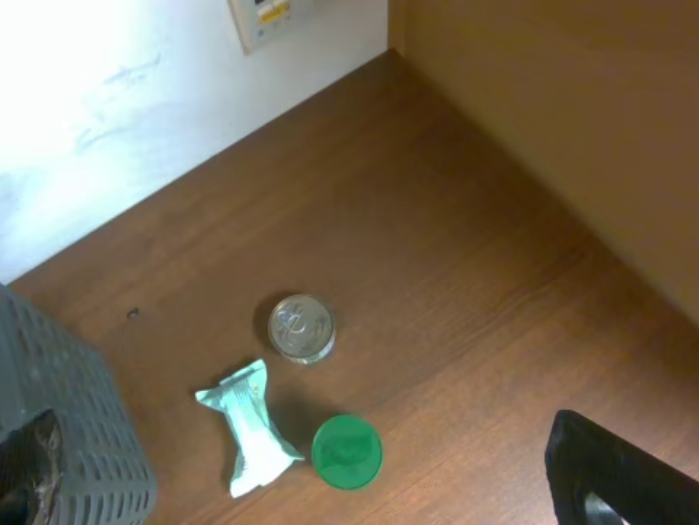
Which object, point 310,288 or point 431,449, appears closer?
point 431,449

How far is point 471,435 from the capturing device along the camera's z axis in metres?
0.516

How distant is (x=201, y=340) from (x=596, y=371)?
450 mm

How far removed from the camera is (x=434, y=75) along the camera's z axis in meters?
0.689

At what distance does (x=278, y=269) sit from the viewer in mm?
599

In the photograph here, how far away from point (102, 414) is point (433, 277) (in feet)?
1.280

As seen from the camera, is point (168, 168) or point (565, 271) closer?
point (565, 271)

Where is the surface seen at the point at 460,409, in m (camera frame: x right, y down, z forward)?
(0.120, 0.160, 0.527)

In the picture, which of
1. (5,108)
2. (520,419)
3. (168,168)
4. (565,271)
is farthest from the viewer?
(168,168)

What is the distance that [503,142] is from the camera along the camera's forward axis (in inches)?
25.50

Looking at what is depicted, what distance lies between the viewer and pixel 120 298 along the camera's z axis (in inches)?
23.20

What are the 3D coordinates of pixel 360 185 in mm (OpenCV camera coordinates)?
(14, -103, 642)

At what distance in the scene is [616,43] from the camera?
1.435 feet

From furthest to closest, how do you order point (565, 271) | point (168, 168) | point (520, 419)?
point (168, 168), point (565, 271), point (520, 419)

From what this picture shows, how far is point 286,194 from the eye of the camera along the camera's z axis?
25.22 inches

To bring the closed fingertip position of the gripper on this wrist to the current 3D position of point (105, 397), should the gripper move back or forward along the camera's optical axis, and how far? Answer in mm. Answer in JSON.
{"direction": "forward", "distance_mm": 372}

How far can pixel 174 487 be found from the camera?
502 mm

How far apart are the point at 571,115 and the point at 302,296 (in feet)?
1.164

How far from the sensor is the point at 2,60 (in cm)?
39.9

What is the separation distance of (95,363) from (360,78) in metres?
0.537

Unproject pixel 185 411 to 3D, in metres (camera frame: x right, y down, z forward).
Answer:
(-0.190, 0.173, 0.532)

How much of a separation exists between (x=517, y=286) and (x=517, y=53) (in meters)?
0.264

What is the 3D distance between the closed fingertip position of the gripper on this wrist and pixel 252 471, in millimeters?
430

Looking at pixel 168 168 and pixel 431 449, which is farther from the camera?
pixel 168 168

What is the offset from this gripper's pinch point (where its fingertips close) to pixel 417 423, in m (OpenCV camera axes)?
(0.081, 0.140, 0.427)

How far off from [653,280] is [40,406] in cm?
61.9

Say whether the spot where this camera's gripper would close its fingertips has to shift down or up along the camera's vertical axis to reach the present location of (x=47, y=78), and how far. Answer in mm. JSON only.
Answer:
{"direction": "up", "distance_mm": 216}
